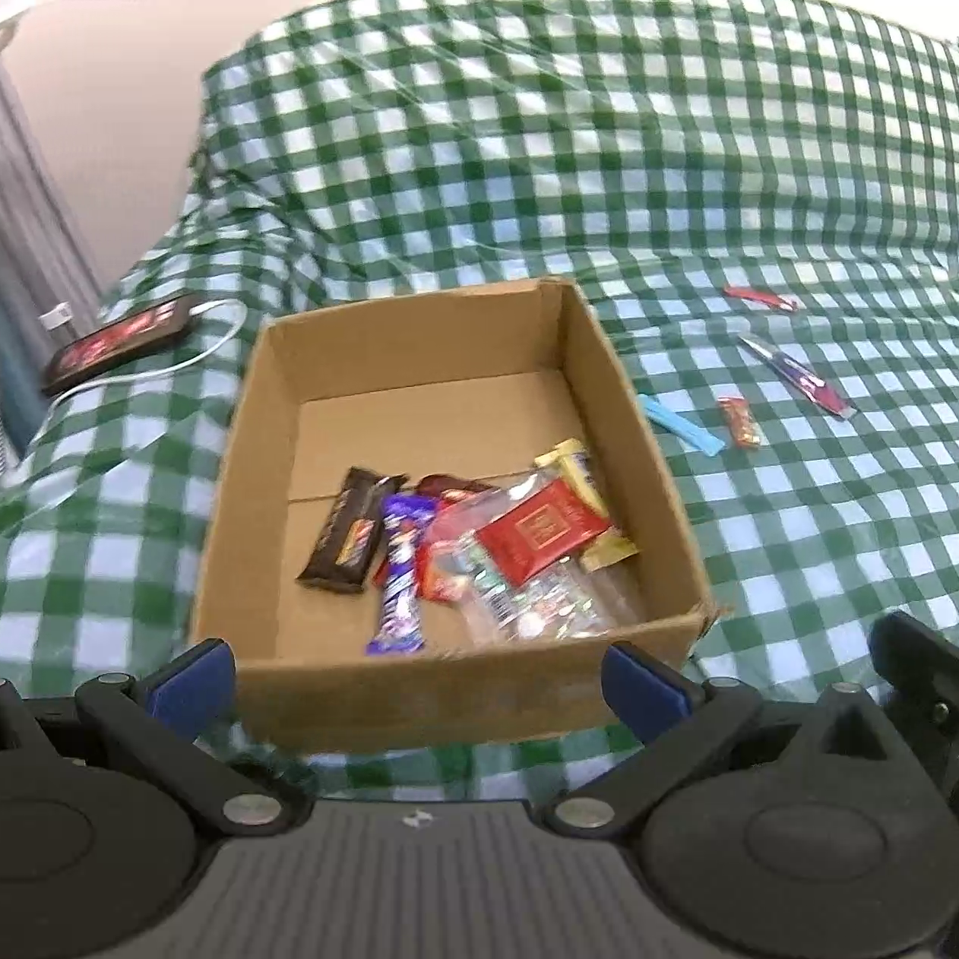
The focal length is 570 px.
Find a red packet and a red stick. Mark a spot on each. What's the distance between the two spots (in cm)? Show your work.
Red packet: pixel (544, 529), depth ≈ 38.1 cm
Red stick: pixel (761, 297), depth ≈ 59.6 cm
Difference in the image plane ≈ 45.4 cm
Depth difference = 59.6 - 38.1 = 21.5 cm
Distance = √(difference in the image plane² + depth difference²) = √(45.4² + 21.5²) = 50.2 cm
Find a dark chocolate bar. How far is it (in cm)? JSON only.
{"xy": [346, 529], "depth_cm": 42.5}
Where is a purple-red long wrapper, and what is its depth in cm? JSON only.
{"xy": [799, 375], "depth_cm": 49.8}
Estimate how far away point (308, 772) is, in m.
0.35
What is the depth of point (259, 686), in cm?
28.2
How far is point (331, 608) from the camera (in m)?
0.40
